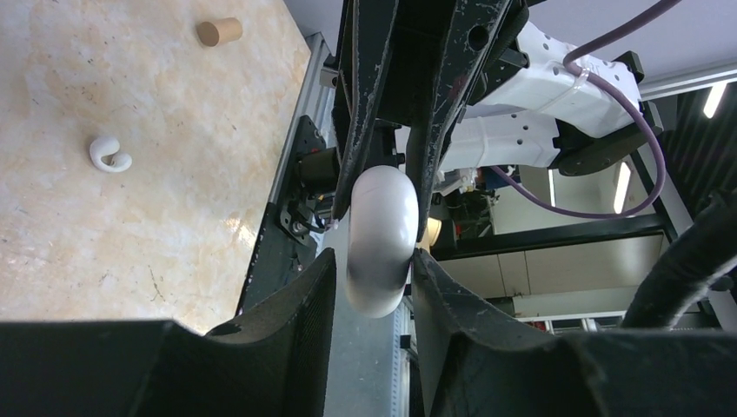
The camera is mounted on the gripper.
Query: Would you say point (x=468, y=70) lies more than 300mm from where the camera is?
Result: Nope
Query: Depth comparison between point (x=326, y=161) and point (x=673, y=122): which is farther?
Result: Point (x=673, y=122)
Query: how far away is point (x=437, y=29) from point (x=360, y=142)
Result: 54mm
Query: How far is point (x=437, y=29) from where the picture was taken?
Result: 145mm
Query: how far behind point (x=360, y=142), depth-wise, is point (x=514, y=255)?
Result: 4111mm
